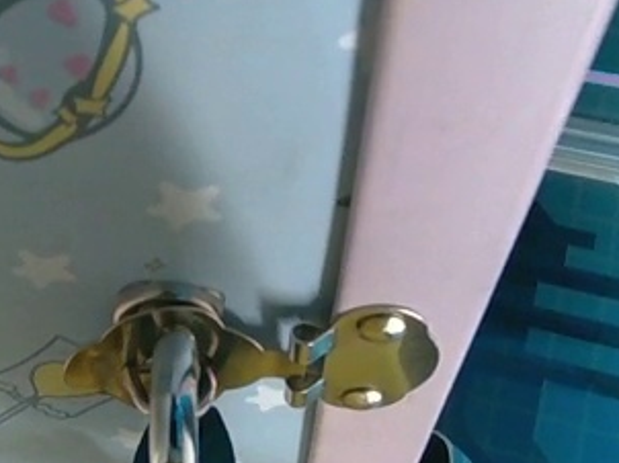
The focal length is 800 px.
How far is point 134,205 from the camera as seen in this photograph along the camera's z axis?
6.8cm

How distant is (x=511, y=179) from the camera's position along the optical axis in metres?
0.066

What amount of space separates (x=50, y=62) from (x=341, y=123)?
0.071 feet

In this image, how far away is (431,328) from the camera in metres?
0.087

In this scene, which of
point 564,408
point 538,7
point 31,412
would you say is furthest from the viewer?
point 564,408

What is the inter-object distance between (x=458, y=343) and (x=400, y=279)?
0.050 ft

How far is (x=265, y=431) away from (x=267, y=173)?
6.0 cm

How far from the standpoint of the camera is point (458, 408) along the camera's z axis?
70.3 cm

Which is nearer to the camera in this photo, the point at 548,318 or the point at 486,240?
the point at 486,240

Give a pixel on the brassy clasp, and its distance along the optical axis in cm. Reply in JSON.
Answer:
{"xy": [361, 353], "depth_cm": 9.0}

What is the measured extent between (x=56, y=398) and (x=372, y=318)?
0.048 m

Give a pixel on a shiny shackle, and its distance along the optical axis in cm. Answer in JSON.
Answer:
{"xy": [171, 367], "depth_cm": 7.5}

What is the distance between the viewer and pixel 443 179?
66mm

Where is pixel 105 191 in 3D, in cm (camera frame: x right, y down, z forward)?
(-1.7, -0.3, 6.6)

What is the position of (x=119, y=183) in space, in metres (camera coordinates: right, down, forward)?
(-0.016, -0.004, 0.065)

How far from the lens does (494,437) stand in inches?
27.29

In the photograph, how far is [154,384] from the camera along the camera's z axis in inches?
2.95

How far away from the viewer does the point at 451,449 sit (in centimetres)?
20.2

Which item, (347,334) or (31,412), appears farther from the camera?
(31,412)
